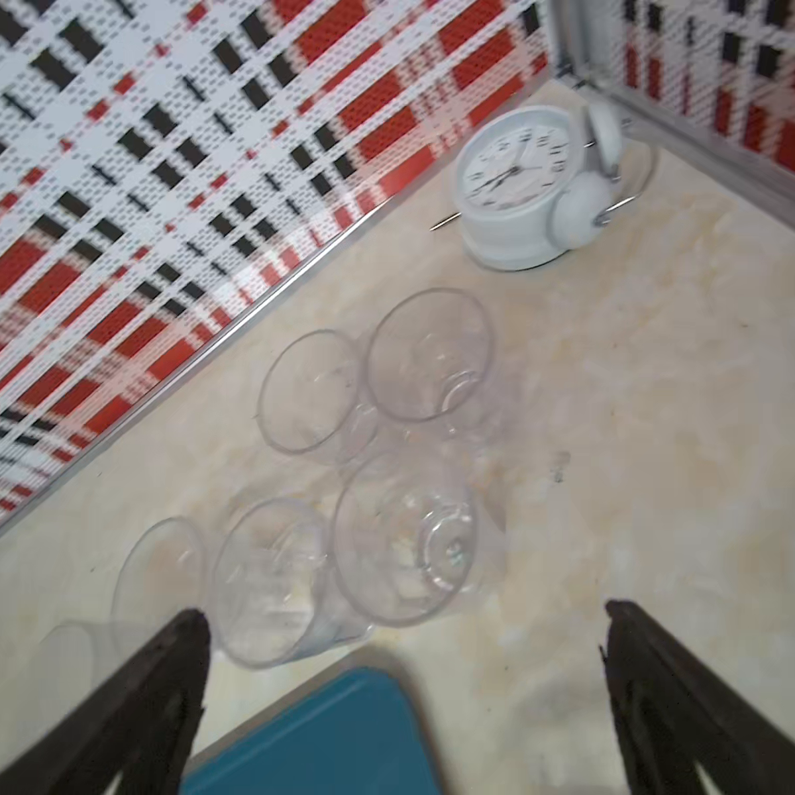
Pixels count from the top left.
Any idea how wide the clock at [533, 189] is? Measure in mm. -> Around 119 millimeters, I'd say.
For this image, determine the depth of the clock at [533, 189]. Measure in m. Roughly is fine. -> 0.33 meters from the camera.
